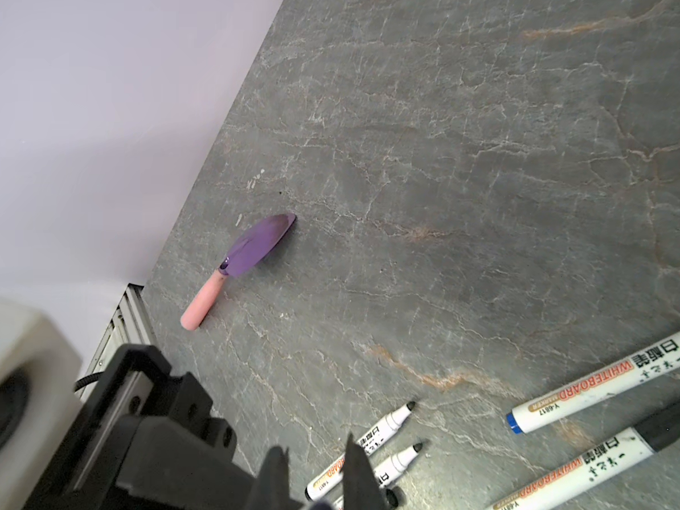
To spot the blue-capped pen at x=635, y=370 near the end of an edge-to-edge sweep of the photo, should the sweep begin at the left or right edge? -> Left
With y pointing up, when moving the mouse from the black-capped pen at x=589, y=464 to the blue-capped pen at x=635, y=370, is the vertical offset negative or positive? -> Positive
If the frame stays fixed, which way must the picture move to put the blue-capped pen at x=635, y=370 in the centre, right or left? -> Left
